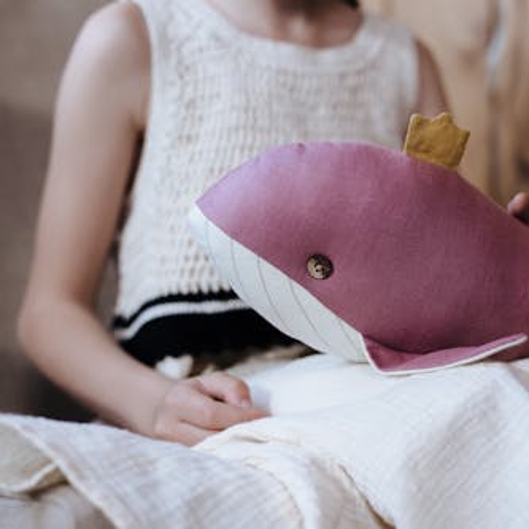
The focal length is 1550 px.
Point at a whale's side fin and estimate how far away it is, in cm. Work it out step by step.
Location: (434, 358)
Endpoints: (370, 362), (526, 340)
Apparent size = sqrt((526 - 370)^2 + (362 - 340)^2) = 158 px
Actual size: about 10.7 cm
Distance from the camera = focal length * actual size / apparent size = 1550 * 10.7 / 158 = 105.0 cm
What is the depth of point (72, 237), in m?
1.320
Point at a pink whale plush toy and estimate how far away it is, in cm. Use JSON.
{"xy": [377, 256], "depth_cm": 104.9}
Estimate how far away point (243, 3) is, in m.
1.422
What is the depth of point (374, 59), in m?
1.494
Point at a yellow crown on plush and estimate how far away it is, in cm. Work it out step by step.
Location: (436, 140)
Endpoints: (409, 131), (464, 150)
Apparent size = sqrt((464 - 409)^2 + (150 - 131)^2) = 58 px
Actual size: about 4.1 cm
Distance from the camera = focal length * actual size / apparent size = 1550 * 4.1 / 58 = 109.6 cm
